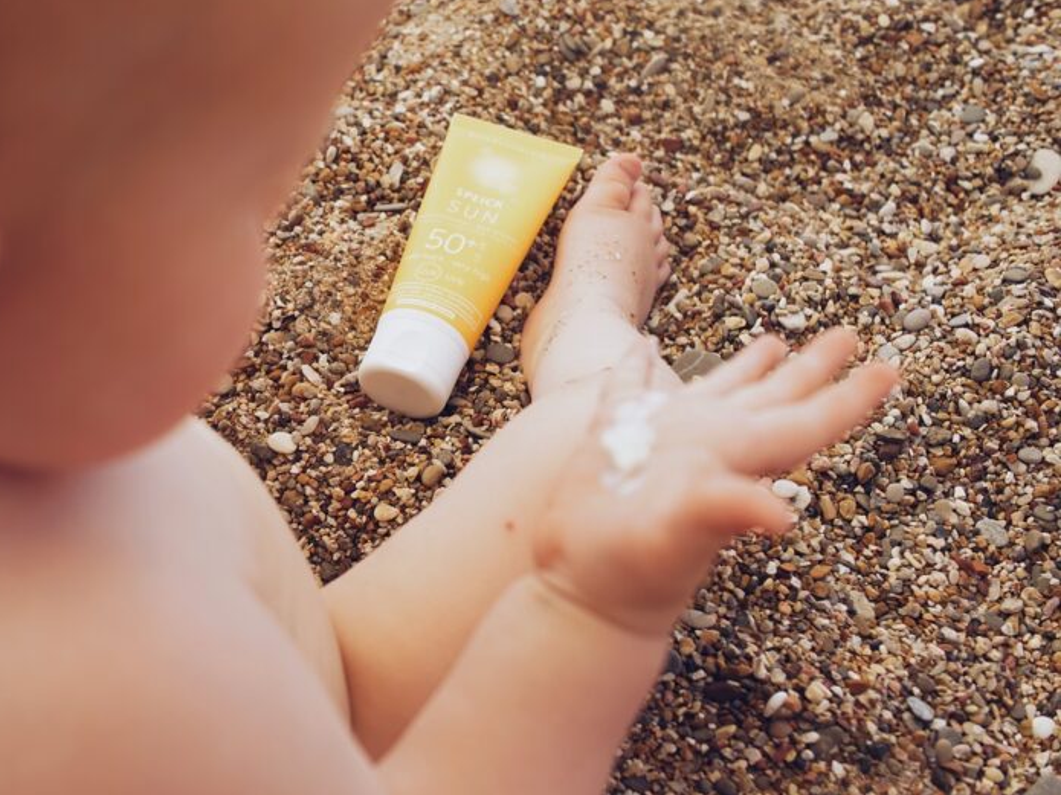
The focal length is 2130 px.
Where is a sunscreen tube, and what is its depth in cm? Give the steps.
Position in the image: (460, 260)
Edge pixels: (388, 408), (522, 135)
Span in pixels = √((522 - 388)² + (408 - 135)²) = 304 px
Physical span ≈ 12.2 cm
Depth = focal length × physical span / span in pixels = 2130 × 12.2 / 304 = 85.5 cm
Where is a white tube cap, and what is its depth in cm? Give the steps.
Position in the image: (412, 363)
Edge pixels: (385, 408), (438, 318)
Span in pixels = √((438 - 385)² + (408 - 318)²) = 104 px
Physical span ≈ 4.1 cm
Depth = focal length × physical span / span in pixels = 2130 × 4.1 / 104 = 84.0 cm
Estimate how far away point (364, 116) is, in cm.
93.2
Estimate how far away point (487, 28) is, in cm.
95.3
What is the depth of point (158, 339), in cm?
52.8
